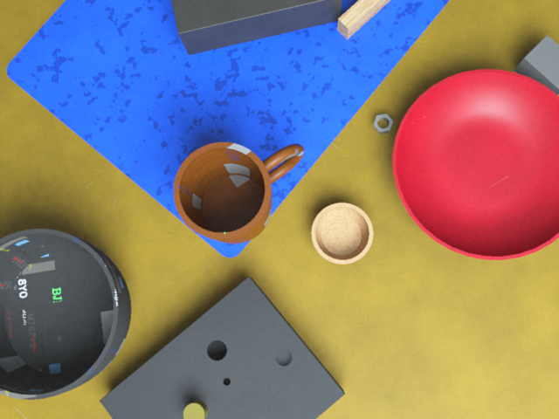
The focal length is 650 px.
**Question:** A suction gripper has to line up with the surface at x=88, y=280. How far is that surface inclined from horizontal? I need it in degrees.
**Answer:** Approx. 0°

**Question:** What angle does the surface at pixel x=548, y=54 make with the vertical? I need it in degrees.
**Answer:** Approx. 90°

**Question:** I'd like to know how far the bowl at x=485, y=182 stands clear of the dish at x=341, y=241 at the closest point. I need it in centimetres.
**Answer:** Approx. 3.2cm

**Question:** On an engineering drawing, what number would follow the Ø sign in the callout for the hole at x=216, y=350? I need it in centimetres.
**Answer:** Approx. 1.7cm

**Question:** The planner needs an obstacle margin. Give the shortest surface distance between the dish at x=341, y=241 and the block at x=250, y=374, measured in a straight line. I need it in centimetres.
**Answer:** Approx. 5.9cm

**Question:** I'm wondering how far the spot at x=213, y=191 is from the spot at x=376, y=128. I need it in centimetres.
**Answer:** Approx. 16.1cm

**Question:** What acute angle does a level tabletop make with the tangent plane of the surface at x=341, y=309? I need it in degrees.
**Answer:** Approx. 0°

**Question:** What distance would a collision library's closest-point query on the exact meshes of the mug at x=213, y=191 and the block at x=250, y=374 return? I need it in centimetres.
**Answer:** Approx. 3.1cm

